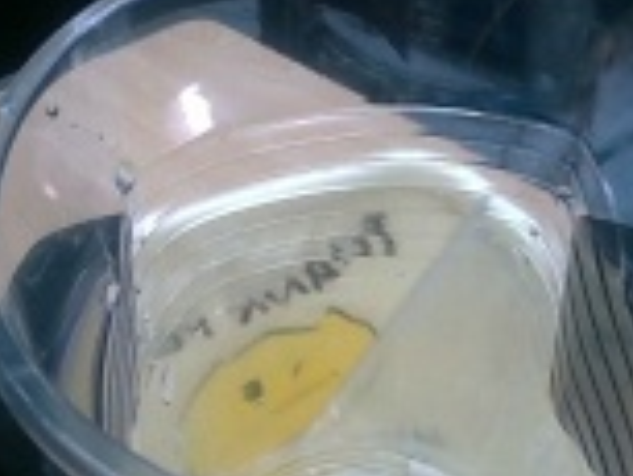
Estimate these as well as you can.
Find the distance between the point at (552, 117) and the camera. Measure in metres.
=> 0.159 m
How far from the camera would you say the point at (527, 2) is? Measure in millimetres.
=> 148 mm
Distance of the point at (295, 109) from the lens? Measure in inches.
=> 6.5 in
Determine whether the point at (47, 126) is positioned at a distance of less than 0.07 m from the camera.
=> no
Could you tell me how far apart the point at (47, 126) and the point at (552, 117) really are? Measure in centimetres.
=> 8.9 cm
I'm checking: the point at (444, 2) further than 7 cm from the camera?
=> yes
